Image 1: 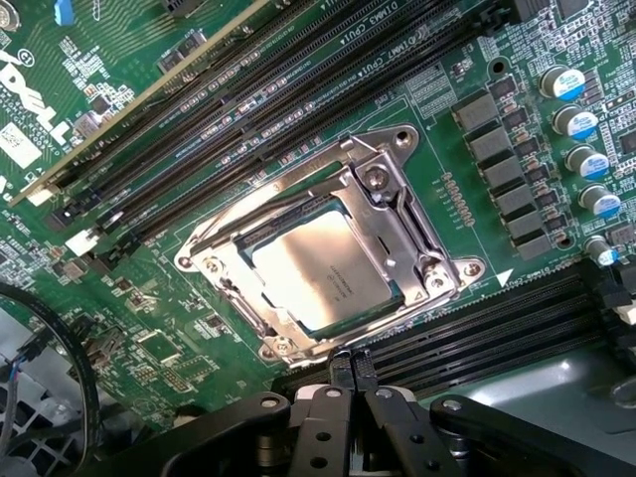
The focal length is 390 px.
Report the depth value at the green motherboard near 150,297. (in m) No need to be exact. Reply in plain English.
Somewhere near 0.17 m.
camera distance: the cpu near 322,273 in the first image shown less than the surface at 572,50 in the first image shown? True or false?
false
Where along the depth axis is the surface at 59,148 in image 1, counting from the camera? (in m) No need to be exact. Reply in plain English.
Roughly 0.13 m.
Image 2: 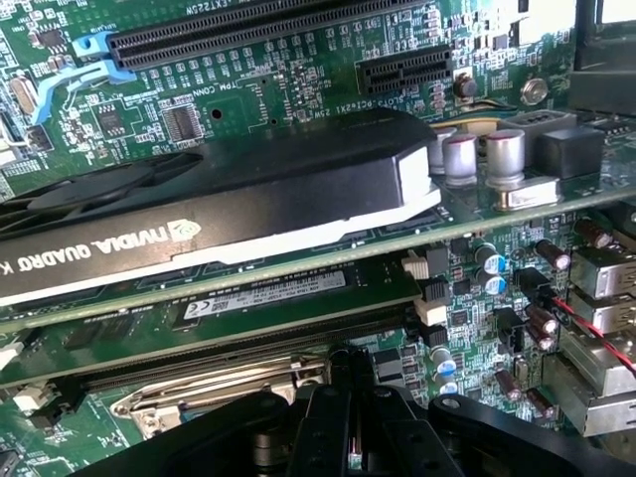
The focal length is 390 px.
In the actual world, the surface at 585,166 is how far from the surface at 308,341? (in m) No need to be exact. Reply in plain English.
About 0.11 m apart.
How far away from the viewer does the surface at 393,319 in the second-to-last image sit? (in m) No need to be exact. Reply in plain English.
Estimated at 0.15 m.
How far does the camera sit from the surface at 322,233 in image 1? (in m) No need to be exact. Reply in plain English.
Looks like 0.13 m.
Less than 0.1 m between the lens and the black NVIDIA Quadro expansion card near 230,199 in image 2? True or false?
true
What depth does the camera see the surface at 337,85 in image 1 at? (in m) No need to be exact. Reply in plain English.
It's about 0.12 m away.
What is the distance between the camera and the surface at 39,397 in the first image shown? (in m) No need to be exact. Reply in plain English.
Maybe 0.23 m.
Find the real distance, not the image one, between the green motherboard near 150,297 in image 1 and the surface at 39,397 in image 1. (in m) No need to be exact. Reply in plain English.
Roughly 0.13 m.
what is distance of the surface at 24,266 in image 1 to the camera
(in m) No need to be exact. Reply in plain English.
0.16 m.
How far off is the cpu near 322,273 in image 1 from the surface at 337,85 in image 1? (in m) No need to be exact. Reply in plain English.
They're about 0.06 m apart.
